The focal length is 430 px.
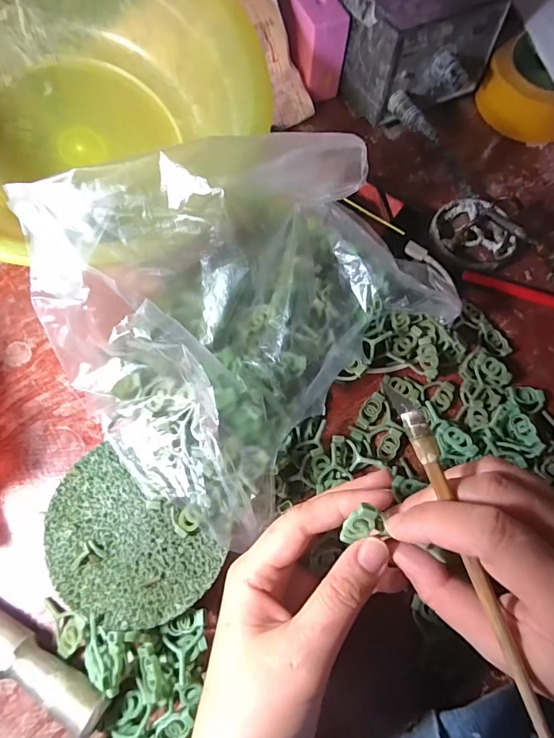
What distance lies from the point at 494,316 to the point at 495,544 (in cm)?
23.2

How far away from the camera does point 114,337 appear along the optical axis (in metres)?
0.232

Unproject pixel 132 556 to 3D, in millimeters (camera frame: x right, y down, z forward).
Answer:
(-85, 110, 254)

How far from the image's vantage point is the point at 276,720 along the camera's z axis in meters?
0.177

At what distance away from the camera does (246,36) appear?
30.9 cm

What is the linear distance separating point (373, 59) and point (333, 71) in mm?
50

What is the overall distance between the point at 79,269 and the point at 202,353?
0.271ft

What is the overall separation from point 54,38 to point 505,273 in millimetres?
426

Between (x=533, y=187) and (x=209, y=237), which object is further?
(x=533, y=187)

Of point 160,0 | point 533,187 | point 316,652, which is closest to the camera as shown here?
point 316,652

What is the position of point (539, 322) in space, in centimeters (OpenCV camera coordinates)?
(20.9, -3.7, 34.5)

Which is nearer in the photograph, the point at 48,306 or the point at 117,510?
the point at 48,306

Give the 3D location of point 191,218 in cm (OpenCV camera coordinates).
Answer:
(-4.7, -8.3, 23.6)

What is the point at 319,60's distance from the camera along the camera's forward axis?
370 mm

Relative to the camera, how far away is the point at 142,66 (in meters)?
0.371

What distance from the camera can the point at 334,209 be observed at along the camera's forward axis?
0.970ft

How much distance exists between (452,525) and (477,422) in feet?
0.517

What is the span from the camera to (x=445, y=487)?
0.187 meters

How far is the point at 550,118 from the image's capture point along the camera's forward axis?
382mm

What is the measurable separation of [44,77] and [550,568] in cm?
47.1

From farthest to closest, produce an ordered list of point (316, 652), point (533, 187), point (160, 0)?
point (533, 187) → point (160, 0) → point (316, 652)

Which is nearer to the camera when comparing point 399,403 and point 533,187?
point 399,403

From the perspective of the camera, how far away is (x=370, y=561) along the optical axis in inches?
7.99
